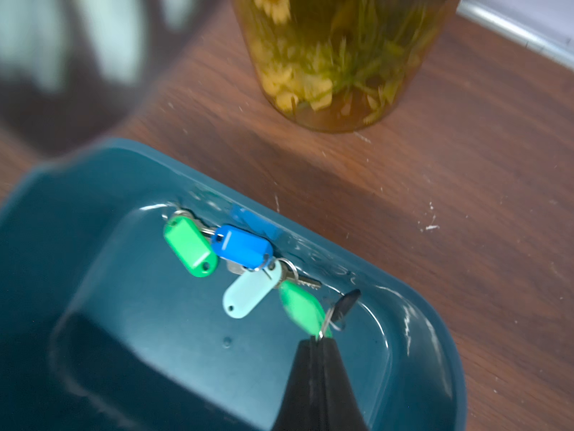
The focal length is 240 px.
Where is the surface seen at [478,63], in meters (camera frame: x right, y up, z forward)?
(0.192, 0.141, 0.227)

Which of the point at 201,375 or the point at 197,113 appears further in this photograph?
the point at 197,113

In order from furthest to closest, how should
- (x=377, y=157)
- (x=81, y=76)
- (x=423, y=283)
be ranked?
(x=81, y=76)
(x=377, y=157)
(x=423, y=283)

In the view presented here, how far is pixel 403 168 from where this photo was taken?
20.5 cm

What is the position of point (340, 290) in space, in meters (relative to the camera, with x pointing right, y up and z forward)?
(0.041, -0.053, 0.179)

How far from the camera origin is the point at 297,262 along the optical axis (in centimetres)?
18.2

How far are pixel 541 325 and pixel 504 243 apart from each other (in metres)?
0.061

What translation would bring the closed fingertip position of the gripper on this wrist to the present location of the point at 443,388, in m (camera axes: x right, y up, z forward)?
(0.077, -0.036, 0.029)

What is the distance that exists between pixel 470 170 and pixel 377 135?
8.6 centimetres

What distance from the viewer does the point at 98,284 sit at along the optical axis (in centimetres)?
19.2

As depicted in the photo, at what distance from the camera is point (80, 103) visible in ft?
0.772

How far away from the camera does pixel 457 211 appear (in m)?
0.195

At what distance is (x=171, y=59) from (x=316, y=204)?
196 millimetres

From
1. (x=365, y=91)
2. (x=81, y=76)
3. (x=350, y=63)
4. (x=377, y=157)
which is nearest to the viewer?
(x=350, y=63)

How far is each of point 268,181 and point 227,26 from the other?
166mm

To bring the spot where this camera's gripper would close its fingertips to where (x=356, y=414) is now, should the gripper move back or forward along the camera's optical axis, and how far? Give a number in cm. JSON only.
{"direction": "back", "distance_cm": 3.7}

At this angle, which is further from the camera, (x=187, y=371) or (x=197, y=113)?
(x=197, y=113)

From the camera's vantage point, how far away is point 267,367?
17.3 centimetres

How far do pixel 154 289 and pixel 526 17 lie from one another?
39.8 centimetres

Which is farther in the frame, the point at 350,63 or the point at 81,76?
the point at 81,76

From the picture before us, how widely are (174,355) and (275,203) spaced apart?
126mm

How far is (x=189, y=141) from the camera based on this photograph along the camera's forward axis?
0.221 meters

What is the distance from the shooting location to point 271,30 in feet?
0.444

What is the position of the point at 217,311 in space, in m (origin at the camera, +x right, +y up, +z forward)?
(-0.051, -0.066, 0.183)

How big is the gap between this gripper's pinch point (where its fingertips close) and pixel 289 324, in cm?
8.7

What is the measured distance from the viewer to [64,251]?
6.74 inches

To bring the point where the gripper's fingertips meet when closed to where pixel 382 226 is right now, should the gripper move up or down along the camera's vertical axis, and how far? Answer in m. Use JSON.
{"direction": "up", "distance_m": 0.042}
